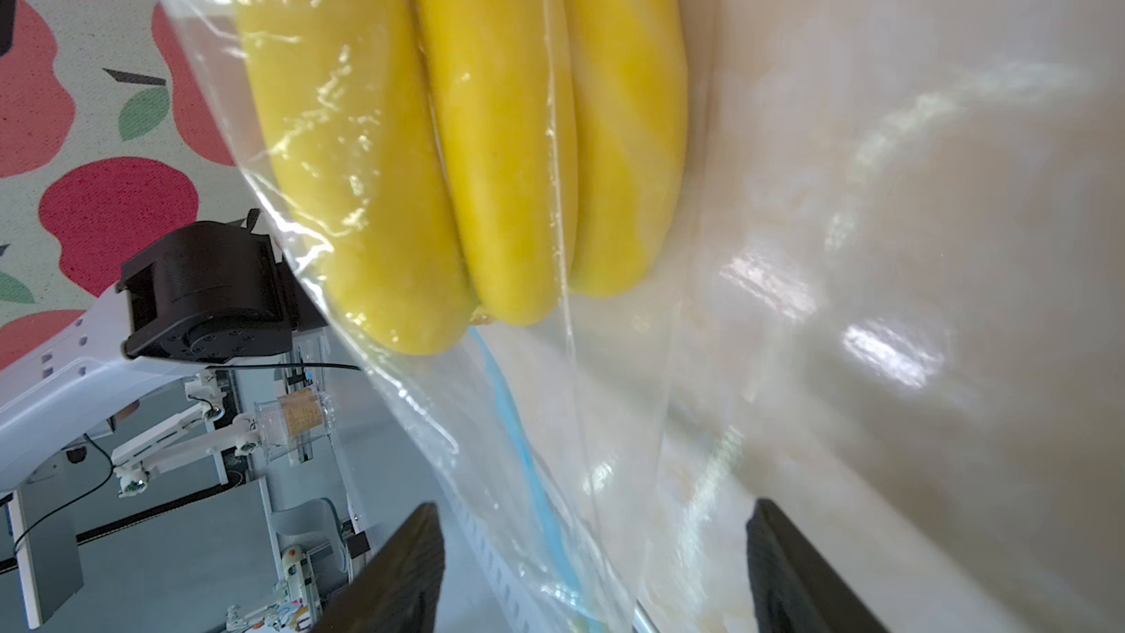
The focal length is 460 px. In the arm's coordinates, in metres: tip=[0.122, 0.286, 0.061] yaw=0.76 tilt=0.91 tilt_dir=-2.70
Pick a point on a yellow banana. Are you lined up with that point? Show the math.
Yellow banana: pixel (625, 32)
Where the gripper would land if it went straight down: (737, 439)
Offset right in the picture ~ -0.018 m
Offset up in the picture ~ 0.094 m
Picture right, in the arm's axes = (cos(yaw), sin(yaw)) = (cos(0.76), sin(0.76)) = (0.725, 0.689)
Picture up, in the arm's axes = (-sin(yaw), cos(yaw)) = (-0.689, 0.725)
Move = offset right * picture right + offset up * picture up = -0.018 * (0.725, 0.689) + 0.094 * (-0.689, 0.725) = (-0.078, 0.056) m
Target = tip + move = (0.122, 0.286) + (-0.078, 0.056) = (0.044, 0.342) m
Distance to move = sqrt((-0.078)**2 + 0.056**2) = 0.096 m
Lined up (within 0.02 m)? 0.096 >= 0.02, so no
